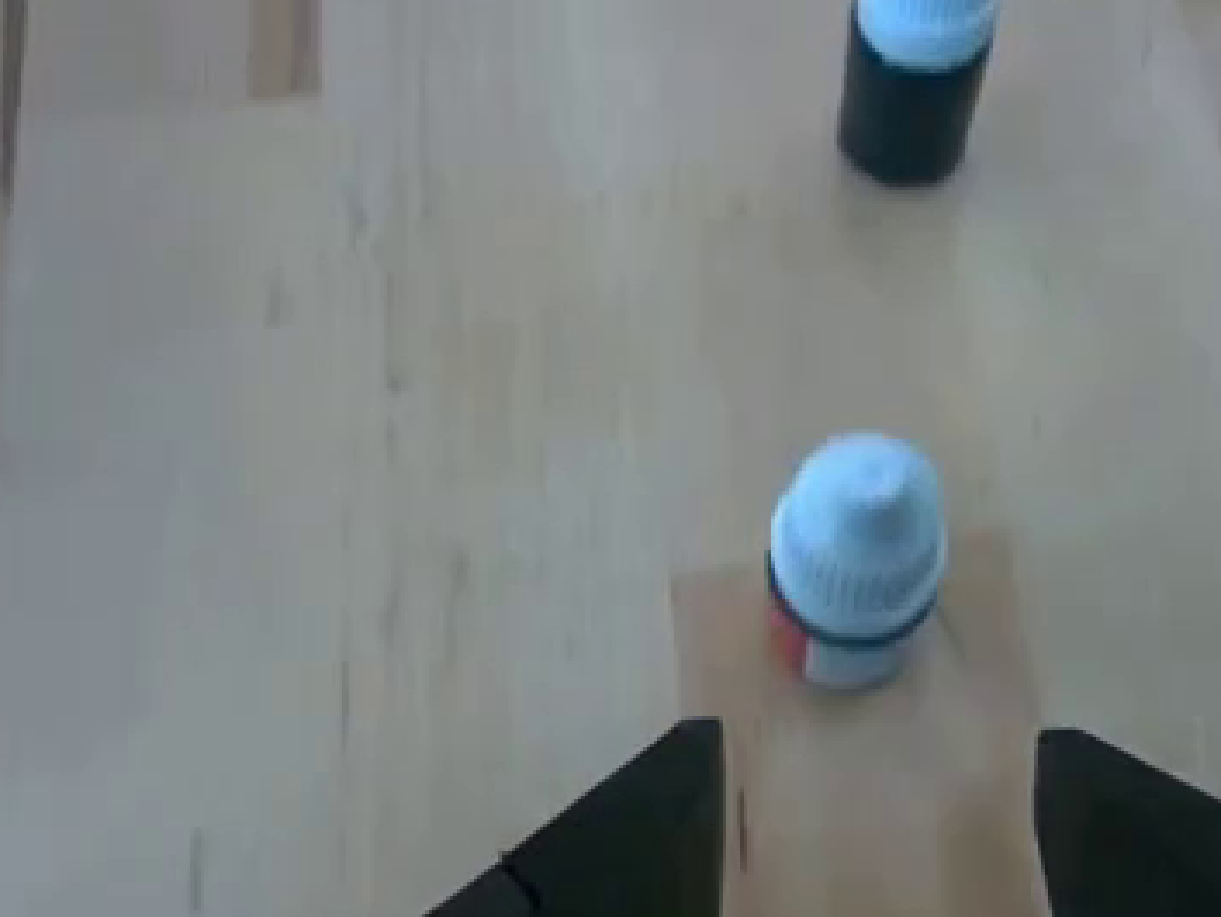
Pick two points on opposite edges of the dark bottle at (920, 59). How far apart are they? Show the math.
Actual span ≈ 1.8 cm
Endpoints: (848, 48), (984, 70)
Apparent span = sqrt((984 - 848)^2 + (70 - 48)^2) = 138 px
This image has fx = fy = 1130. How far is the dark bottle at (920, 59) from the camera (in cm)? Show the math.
Distance = focal length * actual span / apparent span = 1130 * 1.8 / 138 = 14.7 cm
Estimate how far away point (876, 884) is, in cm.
13.2
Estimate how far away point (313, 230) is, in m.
0.156
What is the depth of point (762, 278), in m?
0.156
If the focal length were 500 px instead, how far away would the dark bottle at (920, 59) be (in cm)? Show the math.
Distance = focal length * actual span / apparent span = 500 * 1.8 / 138 = 6.5 cm
